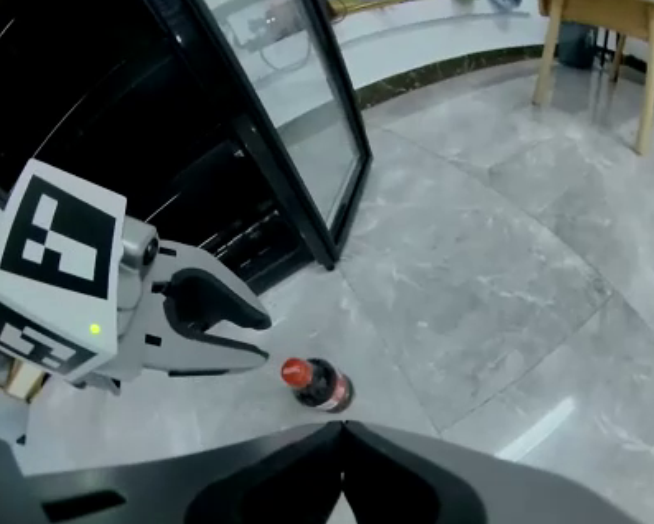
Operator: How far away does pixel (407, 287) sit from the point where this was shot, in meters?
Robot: 0.45 m
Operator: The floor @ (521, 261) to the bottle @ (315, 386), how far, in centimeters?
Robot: 43 cm
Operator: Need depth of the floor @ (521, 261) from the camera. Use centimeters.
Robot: 39 cm
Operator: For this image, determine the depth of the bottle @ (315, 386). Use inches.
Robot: 11 in
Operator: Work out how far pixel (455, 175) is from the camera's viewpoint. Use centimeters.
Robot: 59 cm
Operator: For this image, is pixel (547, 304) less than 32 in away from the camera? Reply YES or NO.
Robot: YES
